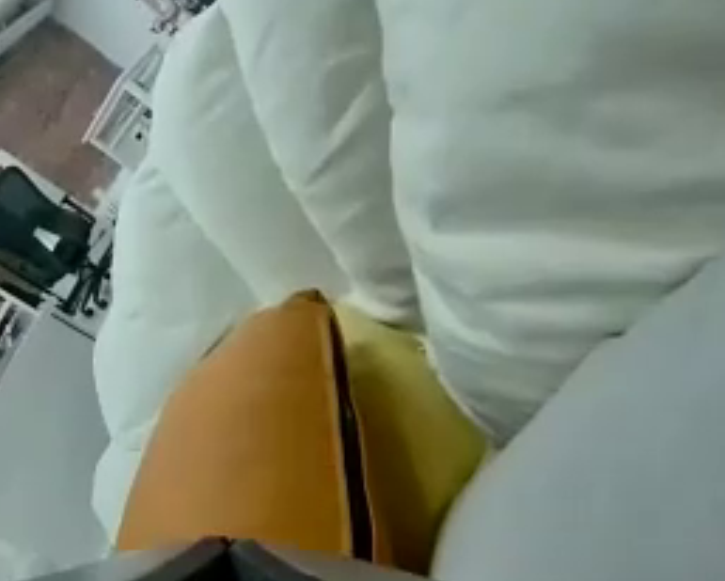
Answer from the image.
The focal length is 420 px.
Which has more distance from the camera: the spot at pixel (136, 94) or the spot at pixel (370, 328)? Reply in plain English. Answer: Of the spot at pixel (370, 328) and the spot at pixel (136, 94), the camera is farther from the spot at pixel (136, 94).
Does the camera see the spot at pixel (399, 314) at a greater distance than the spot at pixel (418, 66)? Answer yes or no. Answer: Yes.
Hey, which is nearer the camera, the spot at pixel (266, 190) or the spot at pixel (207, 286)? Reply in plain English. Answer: In this photo, of the spot at pixel (266, 190) and the spot at pixel (207, 286), the one closer to the camera is the spot at pixel (266, 190).
